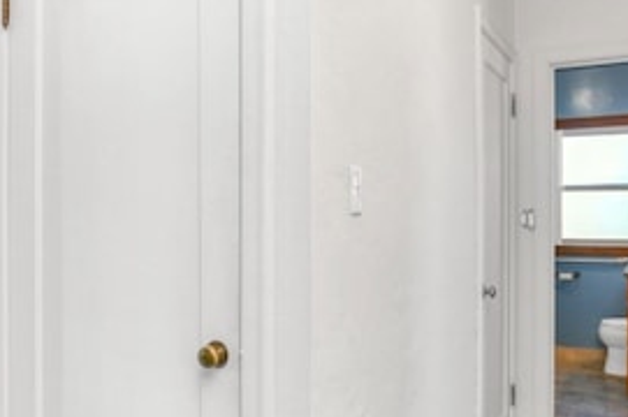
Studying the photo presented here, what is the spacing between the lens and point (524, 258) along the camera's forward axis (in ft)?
12.8

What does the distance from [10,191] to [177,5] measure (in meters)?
0.73

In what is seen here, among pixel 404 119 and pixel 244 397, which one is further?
pixel 404 119

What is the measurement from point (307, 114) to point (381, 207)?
51 centimetres

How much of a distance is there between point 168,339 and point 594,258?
5.21 metres

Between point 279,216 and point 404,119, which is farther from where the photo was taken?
point 404,119

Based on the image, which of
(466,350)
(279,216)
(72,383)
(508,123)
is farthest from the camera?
(508,123)

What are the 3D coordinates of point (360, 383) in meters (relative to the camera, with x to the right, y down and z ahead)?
(0.11, 0.45, 1.85)

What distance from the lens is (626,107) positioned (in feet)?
20.3

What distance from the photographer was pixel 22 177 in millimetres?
1942

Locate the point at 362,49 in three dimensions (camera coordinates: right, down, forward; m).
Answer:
(0.12, -0.40, 1.86)

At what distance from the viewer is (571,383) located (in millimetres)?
5438

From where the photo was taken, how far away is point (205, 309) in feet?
5.51

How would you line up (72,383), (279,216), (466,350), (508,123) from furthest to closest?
1. (508,123)
2. (466,350)
3. (72,383)
4. (279,216)

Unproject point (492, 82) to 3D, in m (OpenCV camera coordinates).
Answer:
(0.81, -0.58, 3.45)

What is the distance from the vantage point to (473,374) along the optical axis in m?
3.03

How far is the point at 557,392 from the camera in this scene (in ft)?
16.9

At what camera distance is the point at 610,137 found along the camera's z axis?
632cm

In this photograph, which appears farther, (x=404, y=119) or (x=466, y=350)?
(x=466, y=350)

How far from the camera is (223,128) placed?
5.44ft

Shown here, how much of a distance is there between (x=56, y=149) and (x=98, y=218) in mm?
243

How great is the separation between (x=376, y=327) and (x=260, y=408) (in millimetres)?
481

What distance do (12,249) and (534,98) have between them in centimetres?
286
